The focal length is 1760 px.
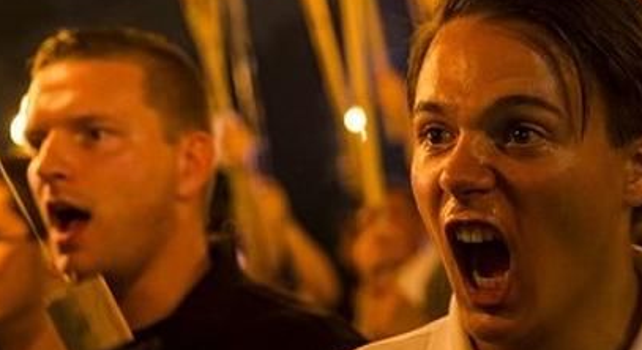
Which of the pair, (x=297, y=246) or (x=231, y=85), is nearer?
(x=297, y=246)

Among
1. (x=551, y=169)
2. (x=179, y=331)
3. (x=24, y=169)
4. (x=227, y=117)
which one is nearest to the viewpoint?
(x=551, y=169)

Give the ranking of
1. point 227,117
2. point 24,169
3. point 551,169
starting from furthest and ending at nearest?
point 227,117 → point 24,169 → point 551,169

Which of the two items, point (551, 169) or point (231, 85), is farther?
point (231, 85)

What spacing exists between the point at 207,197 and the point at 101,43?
0.34 m

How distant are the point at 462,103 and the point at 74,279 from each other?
1269 millimetres

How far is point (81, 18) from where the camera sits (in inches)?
432

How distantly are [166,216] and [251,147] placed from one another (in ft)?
14.3

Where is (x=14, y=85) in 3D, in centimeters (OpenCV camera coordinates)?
(-162, -47, 933)

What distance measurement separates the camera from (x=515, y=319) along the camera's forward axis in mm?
1820

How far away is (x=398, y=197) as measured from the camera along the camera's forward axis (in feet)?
20.7

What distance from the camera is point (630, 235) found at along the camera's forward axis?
1.96m

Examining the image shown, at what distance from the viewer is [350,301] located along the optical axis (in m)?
7.90

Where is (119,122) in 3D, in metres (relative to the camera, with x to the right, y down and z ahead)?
(-0.34, -0.09, 2.97)

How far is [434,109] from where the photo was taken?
6.02 feet

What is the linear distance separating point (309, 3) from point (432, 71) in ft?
10.1

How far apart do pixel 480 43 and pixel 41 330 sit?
6.74ft

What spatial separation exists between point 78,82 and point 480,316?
4.27 feet

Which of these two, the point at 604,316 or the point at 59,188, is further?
the point at 59,188

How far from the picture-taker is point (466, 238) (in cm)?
181

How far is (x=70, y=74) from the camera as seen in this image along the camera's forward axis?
2980mm

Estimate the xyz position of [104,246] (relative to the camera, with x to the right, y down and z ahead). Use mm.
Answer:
(-358, 119, 2919)

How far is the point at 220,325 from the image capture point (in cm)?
282
